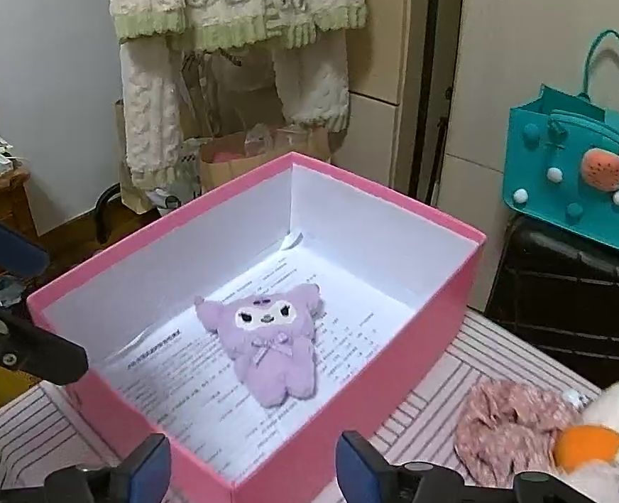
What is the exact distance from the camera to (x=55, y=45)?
1335 millimetres

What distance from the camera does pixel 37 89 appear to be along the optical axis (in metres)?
1.35

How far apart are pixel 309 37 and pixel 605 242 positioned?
0.74 meters

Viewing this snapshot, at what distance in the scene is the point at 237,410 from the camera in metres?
0.39

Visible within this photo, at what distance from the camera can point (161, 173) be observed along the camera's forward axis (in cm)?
109.1

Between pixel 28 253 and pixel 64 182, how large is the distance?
1493mm

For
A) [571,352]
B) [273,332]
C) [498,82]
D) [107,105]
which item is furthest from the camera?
[107,105]

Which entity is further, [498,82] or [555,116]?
[498,82]

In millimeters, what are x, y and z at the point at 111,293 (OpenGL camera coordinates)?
(-152, -30, -387)

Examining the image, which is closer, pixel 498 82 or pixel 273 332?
pixel 273 332

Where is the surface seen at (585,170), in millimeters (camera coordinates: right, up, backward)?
(450, 144, -773)

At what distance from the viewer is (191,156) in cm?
135.1

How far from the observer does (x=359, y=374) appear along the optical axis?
290mm

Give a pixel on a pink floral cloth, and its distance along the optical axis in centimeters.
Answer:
[508, 424], 34.7 centimeters

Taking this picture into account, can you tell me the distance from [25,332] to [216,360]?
27.0 cm

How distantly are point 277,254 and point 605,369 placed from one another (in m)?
0.73

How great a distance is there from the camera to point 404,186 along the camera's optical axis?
4.766 feet

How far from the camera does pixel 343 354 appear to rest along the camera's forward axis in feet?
1.45
